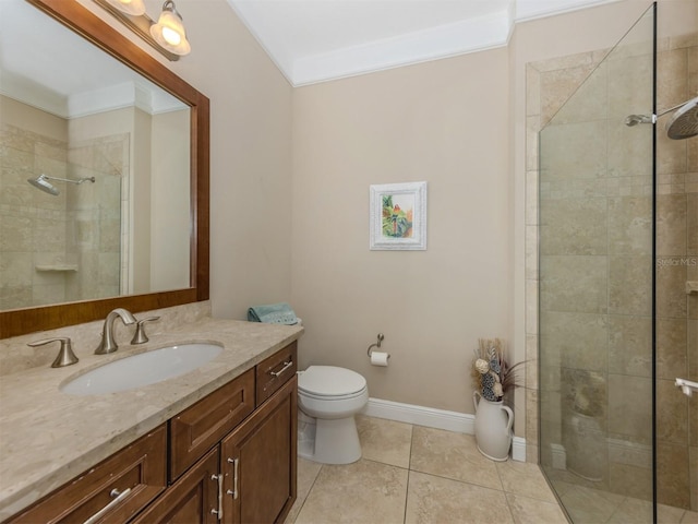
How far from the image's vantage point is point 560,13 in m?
1.58

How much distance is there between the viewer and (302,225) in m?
2.26

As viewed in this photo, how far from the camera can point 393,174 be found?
2.02 metres

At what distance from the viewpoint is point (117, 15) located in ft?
3.37

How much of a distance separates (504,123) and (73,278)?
2303 mm

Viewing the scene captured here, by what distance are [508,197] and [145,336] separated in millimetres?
2035

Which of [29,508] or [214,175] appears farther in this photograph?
[214,175]

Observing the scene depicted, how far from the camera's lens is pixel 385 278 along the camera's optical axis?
205 centimetres

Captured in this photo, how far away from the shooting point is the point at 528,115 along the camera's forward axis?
164 cm

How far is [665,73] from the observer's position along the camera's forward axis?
4.41 feet

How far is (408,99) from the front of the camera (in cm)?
199

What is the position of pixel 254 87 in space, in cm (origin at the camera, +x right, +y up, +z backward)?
(-61, 112, -181)

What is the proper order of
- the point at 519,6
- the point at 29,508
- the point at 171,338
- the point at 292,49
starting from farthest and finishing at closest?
the point at 292,49
the point at 519,6
the point at 171,338
the point at 29,508

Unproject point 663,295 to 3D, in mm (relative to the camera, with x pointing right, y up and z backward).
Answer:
(1451, -153, -1299)

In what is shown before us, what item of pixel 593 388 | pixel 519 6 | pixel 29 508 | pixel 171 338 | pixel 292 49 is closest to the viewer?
pixel 29 508

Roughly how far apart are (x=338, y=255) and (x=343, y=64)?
1436 mm

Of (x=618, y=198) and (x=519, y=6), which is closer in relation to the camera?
(x=618, y=198)

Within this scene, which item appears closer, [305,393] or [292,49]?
[305,393]

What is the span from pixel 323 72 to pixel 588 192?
193 cm

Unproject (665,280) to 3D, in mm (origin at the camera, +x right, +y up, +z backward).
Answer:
(1453, -83, -1292)

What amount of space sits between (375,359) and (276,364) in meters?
1.04

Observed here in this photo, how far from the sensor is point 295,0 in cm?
169

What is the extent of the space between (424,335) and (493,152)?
130 cm
